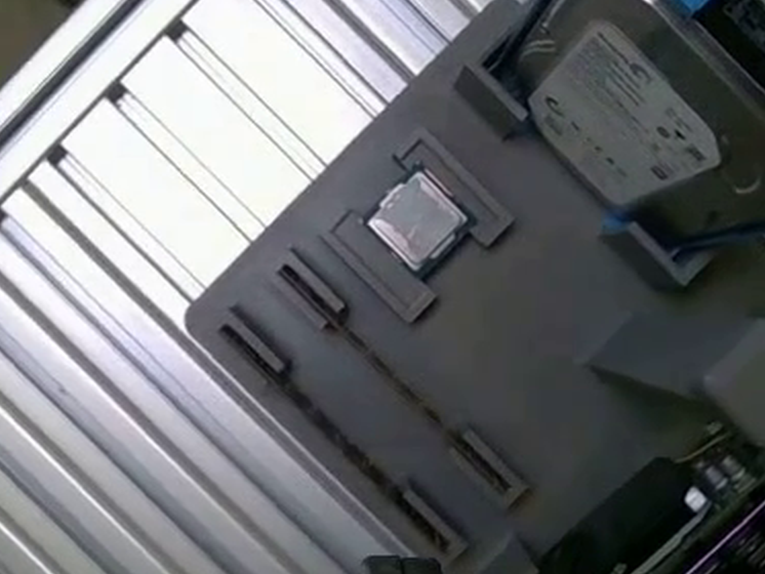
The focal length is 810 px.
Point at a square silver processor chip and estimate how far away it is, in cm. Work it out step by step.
Pixel: (417, 220)
Opposite edges: (390, 192), (446, 248)
Size in pixels = sqrt((446 - 390)^2 + (248 - 192)^2) = 79 px
Physical size ≈ 3.4 cm
Depth = focal length * physical size / size in pixels = 810 * 3.4 / 79 = 34.9 cm
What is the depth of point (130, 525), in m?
0.38
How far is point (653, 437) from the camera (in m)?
0.36
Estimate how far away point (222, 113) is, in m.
0.36
